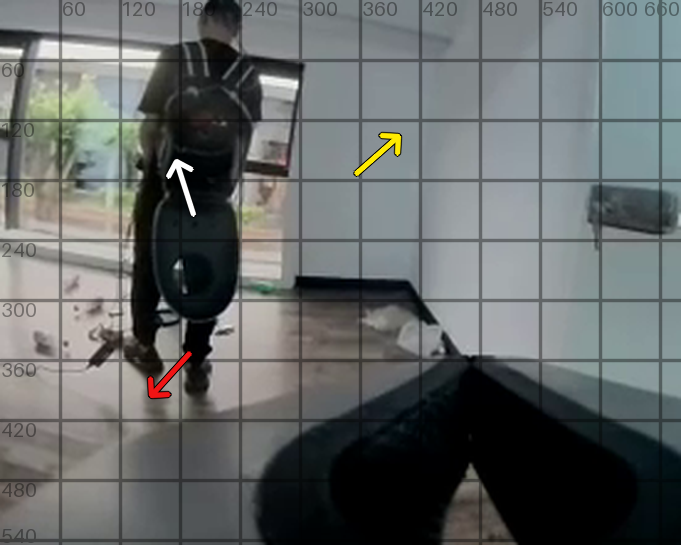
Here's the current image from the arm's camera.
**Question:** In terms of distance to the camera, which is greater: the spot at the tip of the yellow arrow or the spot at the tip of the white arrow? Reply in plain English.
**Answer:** The spot at the tip of the yellow arrow, it's more distant.

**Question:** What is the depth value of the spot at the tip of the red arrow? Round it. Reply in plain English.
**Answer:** Looks like 169 cm.

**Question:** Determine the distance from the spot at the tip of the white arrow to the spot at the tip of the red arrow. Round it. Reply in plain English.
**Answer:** Roughly 100 cm in a straight line.

